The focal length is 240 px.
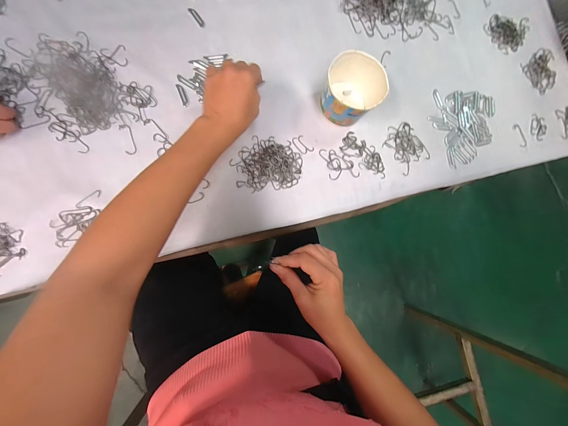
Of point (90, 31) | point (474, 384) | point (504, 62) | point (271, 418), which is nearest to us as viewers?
point (271, 418)

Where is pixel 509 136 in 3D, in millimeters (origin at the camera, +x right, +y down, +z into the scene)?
(432, -146, 465)

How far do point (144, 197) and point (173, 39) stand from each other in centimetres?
31.8

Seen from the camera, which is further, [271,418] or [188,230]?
[188,230]

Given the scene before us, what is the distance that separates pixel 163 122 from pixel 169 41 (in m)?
0.140

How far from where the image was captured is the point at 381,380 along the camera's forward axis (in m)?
0.293

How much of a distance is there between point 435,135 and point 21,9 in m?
0.707

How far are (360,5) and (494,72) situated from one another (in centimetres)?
29.3

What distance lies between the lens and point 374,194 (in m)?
0.418

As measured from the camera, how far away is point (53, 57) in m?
0.374

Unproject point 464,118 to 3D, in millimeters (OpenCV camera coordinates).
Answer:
(338, -177, 454)

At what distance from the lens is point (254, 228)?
394 millimetres

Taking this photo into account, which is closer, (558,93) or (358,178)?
(358,178)

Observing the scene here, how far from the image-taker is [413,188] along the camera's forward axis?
0.425 metres

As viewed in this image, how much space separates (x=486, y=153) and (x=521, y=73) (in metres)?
0.201

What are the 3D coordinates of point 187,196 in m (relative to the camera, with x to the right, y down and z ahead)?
(-0.110, -0.019, 0.277)

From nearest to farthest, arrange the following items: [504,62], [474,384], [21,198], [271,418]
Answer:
[271,418], [21,198], [504,62], [474,384]

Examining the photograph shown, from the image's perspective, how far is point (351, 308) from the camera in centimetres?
114.8

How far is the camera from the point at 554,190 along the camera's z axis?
1.376 meters

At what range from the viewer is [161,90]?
39.2 cm

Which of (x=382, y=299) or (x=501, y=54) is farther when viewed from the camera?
(x=382, y=299)

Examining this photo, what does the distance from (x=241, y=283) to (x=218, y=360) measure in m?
0.205

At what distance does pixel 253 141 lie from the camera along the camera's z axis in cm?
40.3
